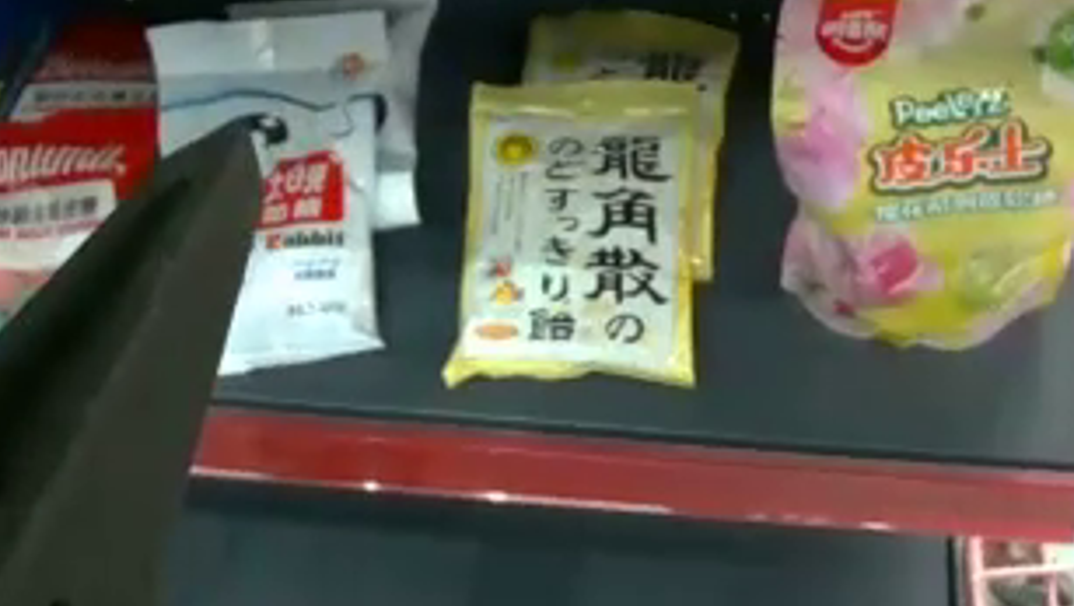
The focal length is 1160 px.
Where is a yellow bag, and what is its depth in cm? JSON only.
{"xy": [582, 148], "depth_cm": 66.5}
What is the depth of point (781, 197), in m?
0.672
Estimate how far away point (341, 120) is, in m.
0.664
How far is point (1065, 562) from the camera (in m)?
0.970
